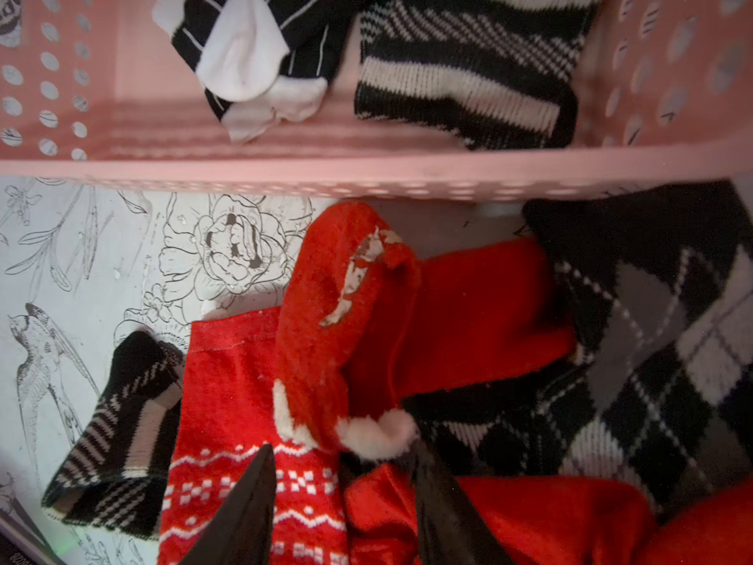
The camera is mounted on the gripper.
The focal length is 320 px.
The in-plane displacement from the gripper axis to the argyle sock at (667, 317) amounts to 9.3 cm to the right and 3.7 cm up.
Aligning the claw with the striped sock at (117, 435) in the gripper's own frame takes 11.4 cm to the left and 4.9 cm down.
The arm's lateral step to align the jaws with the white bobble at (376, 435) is 0.9 cm to the right.
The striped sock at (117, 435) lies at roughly 16.0 cm from the camera.
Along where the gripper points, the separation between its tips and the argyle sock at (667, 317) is 1.7 cm.
